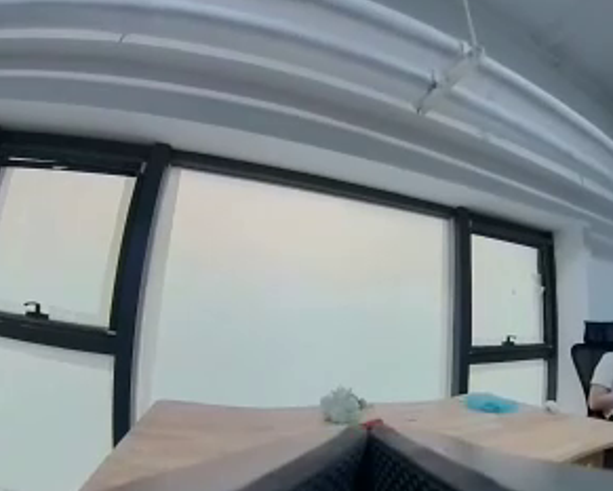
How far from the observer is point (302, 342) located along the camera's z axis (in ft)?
4.75

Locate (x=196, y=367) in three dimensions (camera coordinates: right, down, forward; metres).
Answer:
(-0.487, 0.523, 1.322)

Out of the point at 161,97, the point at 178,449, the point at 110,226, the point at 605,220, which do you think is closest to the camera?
the point at 178,449

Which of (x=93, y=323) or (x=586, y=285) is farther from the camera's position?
(x=586, y=285)

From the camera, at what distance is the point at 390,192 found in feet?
5.50

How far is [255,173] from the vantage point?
1525mm

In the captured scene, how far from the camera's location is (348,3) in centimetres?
85.9

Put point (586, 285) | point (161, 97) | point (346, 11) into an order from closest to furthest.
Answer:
point (346, 11) → point (161, 97) → point (586, 285)

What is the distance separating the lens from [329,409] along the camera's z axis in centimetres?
90.7

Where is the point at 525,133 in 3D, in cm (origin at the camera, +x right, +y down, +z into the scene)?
(102.8, -55.7, 125.9)

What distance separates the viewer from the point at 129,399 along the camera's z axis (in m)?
1.14

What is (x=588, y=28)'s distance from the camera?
156.6 cm

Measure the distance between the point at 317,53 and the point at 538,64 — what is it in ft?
6.45

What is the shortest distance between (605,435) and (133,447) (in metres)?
1.19

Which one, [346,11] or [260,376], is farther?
[260,376]

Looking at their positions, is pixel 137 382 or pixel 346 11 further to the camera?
pixel 137 382

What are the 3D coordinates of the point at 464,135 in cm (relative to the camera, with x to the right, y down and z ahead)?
(77.5, -56.5, 142.5)

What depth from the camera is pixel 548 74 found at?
1833 millimetres

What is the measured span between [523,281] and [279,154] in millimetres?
1778

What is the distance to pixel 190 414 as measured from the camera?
2.857ft

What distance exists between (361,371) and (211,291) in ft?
2.65

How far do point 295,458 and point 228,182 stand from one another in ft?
5.10

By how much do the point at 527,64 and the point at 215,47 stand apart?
2.10 m
